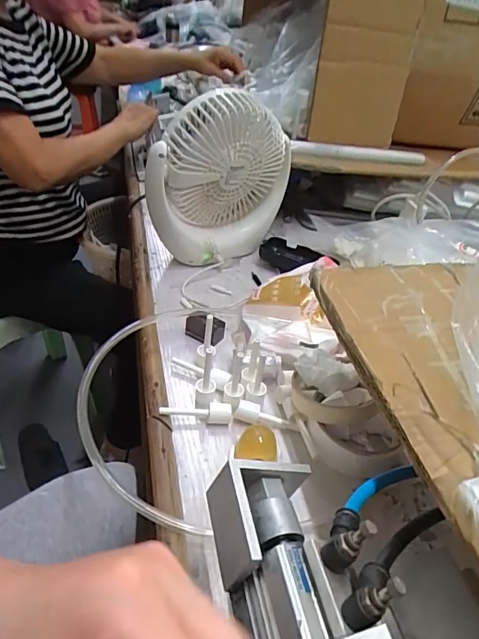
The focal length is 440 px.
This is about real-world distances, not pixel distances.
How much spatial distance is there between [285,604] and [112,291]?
762mm

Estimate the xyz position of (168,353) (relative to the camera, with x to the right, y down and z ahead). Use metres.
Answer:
(-0.076, 0.036, 0.476)

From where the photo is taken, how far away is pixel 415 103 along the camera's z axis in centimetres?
74.5

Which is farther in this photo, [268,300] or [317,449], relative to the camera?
[268,300]

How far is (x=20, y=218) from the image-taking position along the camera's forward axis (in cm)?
81.5

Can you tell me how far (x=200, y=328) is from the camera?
1.621 feet

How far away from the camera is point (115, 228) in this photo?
1158 millimetres

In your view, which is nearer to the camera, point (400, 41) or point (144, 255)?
point (144, 255)

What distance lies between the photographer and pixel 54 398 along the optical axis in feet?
4.913

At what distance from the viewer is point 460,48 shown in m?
0.688

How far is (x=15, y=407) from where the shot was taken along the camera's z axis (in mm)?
1505

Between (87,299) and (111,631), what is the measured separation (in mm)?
823

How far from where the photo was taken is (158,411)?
403 millimetres

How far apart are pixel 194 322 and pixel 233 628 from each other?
367 mm

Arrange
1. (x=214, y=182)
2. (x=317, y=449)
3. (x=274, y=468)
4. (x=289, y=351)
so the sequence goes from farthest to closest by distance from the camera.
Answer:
(x=214, y=182) → (x=289, y=351) → (x=317, y=449) → (x=274, y=468)

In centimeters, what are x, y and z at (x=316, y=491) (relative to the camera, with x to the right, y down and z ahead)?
(6.7, 14.9, 38.5)

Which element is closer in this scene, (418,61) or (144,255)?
(144,255)

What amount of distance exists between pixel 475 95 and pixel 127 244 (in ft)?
2.721

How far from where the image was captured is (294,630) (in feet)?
0.663

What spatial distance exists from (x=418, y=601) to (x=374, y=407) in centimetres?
15.3

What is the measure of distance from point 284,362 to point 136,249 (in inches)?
11.26

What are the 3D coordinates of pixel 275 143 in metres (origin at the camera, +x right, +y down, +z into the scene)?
(0.047, -0.226, 0.571)

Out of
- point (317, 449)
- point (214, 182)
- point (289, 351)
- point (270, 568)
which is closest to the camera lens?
point (270, 568)
